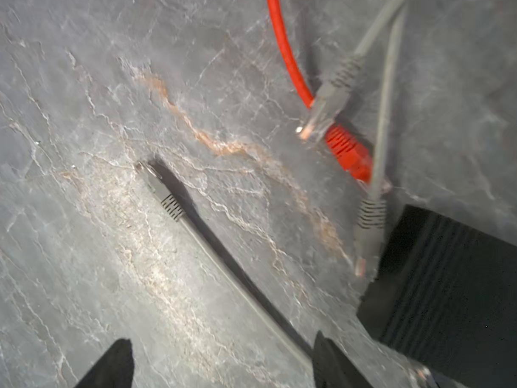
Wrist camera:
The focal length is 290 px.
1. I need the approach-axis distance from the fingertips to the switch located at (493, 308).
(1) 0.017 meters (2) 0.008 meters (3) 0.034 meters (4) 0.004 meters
3
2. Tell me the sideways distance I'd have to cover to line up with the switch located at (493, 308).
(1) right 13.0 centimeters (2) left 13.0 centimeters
1
